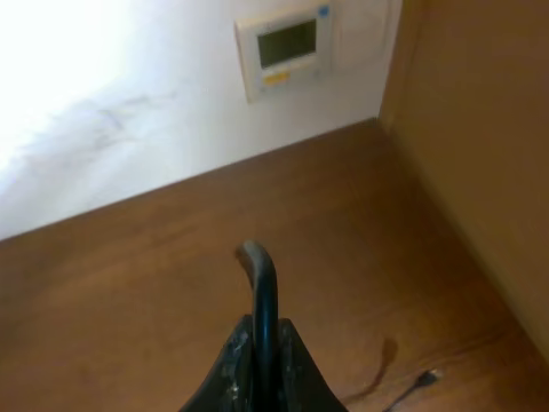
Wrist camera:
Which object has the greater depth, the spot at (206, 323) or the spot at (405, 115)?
spot at (405, 115)
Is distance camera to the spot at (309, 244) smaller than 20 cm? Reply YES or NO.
NO
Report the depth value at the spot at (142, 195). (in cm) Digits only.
64.5
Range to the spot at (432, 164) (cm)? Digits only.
58.8
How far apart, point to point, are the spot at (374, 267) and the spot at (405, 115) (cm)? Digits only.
26.2
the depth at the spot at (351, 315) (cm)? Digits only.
51.9
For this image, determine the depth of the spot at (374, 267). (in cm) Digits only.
55.3
